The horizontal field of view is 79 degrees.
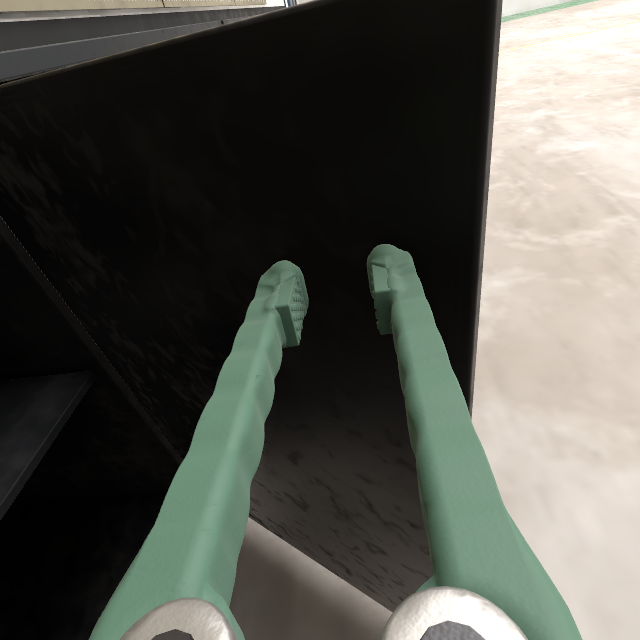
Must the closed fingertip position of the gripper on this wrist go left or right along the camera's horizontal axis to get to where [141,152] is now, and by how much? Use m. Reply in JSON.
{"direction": "left", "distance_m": 0.126}

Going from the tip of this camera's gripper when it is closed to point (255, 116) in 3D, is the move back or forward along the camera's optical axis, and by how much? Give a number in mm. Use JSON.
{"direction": "forward", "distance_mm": 19}

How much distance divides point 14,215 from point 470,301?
0.54 m

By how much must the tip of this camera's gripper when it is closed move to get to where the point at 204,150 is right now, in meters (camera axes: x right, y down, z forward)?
(-0.074, -0.081, 0.053)

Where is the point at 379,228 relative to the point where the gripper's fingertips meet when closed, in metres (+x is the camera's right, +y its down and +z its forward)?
(0.022, -0.028, 0.020)

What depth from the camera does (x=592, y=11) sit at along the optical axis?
6.08m

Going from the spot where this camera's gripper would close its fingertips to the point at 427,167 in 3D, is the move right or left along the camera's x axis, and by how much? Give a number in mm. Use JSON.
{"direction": "right", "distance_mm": 37}

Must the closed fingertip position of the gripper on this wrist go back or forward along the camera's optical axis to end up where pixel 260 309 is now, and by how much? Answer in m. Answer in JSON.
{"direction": "back", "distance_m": 0.030}

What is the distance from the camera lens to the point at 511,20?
285.20 inches

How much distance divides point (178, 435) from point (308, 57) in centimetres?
70.4

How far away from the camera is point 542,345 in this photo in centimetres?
110.2

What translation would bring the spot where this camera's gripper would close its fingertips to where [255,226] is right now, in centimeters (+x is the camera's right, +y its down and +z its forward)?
(-4.8, -4.1, 7.0)

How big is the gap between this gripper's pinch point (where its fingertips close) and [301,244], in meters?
0.07

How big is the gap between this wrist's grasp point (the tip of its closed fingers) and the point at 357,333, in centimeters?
8.6

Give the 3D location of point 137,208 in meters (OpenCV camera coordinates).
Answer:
(-0.143, -0.088, 0.306)

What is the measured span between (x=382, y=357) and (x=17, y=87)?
0.34 m

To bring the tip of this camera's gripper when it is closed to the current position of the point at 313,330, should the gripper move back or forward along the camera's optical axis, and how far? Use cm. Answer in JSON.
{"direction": "forward", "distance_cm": 10.5}

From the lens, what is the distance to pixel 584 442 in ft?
2.84

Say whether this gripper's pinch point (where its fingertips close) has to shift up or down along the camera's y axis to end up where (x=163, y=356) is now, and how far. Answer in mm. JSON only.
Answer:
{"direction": "down", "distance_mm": 63}

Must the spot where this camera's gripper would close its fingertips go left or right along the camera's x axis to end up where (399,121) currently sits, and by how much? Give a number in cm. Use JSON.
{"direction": "right", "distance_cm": 2.4}
